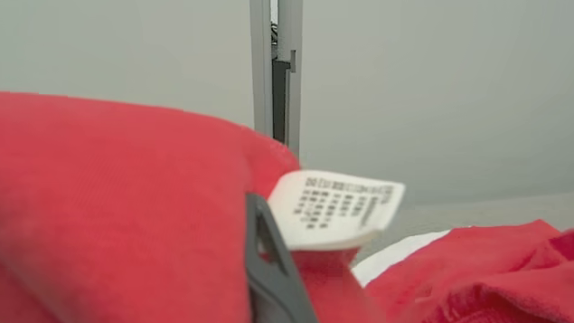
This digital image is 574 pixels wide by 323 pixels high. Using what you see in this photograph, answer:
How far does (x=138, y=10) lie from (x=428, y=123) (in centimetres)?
50.4

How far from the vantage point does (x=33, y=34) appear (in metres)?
0.57

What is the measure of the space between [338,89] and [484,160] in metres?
0.32

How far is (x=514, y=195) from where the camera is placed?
0.89 metres

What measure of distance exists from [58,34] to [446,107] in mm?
619

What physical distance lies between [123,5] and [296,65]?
0.866 feet

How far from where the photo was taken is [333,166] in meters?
0.76

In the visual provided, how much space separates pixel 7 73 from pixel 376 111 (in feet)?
1.84

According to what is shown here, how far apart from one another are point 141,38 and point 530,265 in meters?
0.55

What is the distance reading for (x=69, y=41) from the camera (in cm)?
58.6

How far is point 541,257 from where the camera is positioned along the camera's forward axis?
0.832 ft

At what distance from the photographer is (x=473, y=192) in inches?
33.97

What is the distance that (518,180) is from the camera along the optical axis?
2.884ft

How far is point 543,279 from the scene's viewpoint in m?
0.22

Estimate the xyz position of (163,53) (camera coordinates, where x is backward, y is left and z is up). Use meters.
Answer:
(-0.630, 0.180, 0.155)

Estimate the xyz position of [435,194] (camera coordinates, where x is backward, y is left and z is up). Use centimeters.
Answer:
(-84.6, -26.8, -6.1)

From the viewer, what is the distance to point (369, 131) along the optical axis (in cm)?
77.0

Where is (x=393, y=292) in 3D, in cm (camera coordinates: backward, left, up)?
(-31.7, -7.4, -9.3)

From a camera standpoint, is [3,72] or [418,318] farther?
[3,72]
